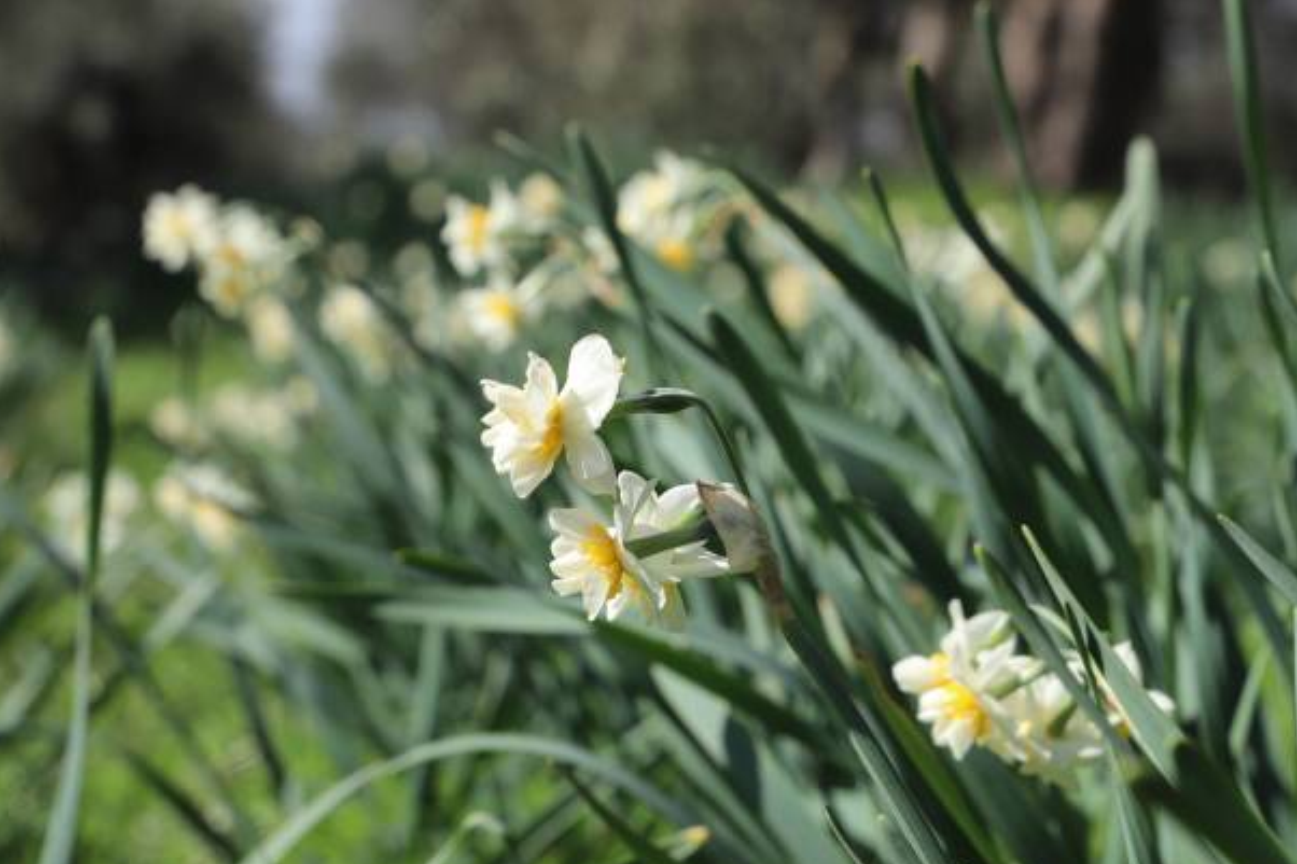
Is the yellow-centered white bloom at pixel (617, 563) more than 0.08m wide, edge to edge? (Y/N)
=> N
Is the white petal at pixel (593, 375) more than 0.024m wide, edge to edge? (Y/N)
=> N
Can u tell how long the white petal at pixel (593, 375) is
Give it in metres. Answer in a sentence.
=> It's about 0.020m long.
Guess the length of the narcissus cluster at pixel (597, 533). Give it in metres. Answer in a sentence.
=> I'd say 0.065m.
Distance of the yellow-centered white bloom at pixel (617, 563) from the lens? Give it in metres. Answer in a sentence.
=> That's 0.455m.
Looking at this photo, what's the depth of the narcissus cluster at pixel (597, 533)? Give it in metres. Answer in a sentence.
=> The depth is 0.456m.
